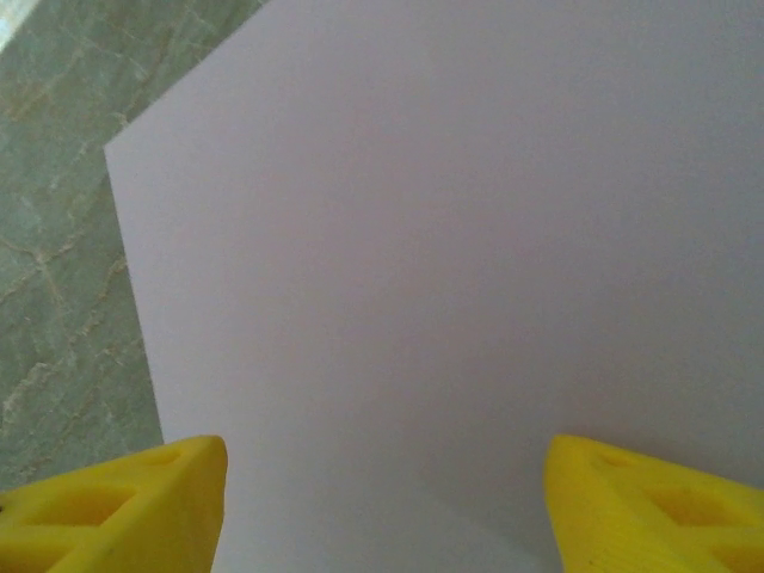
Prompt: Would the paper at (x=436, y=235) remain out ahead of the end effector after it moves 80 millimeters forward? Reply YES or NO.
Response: NO

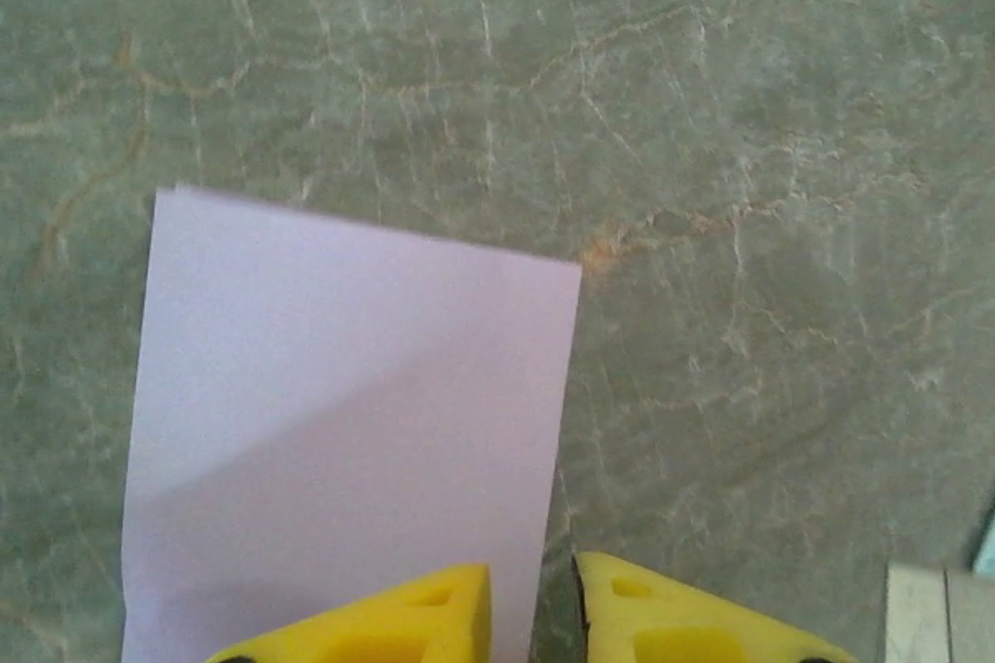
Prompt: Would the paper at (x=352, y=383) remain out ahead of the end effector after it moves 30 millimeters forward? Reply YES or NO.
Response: YES

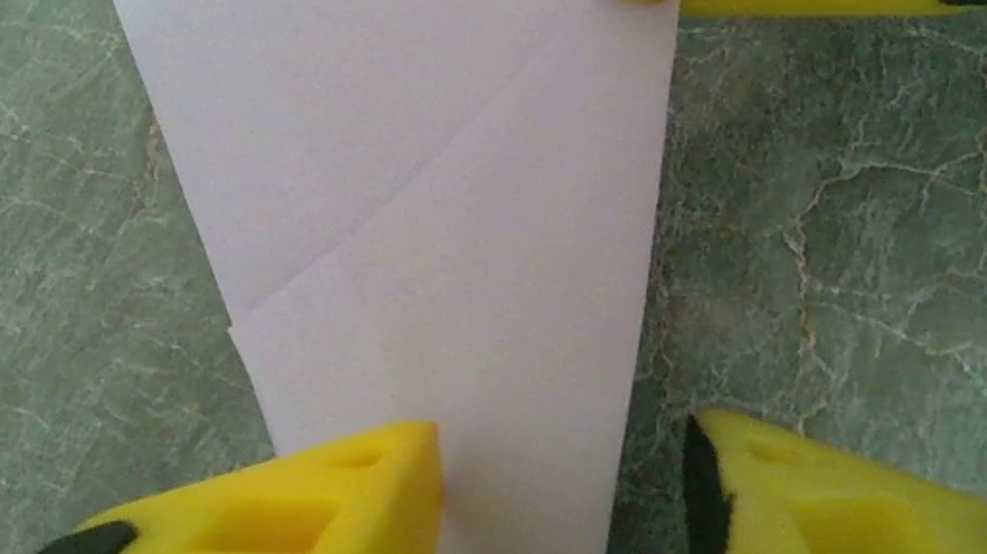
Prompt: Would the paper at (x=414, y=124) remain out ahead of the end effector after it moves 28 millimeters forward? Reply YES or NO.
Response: YES

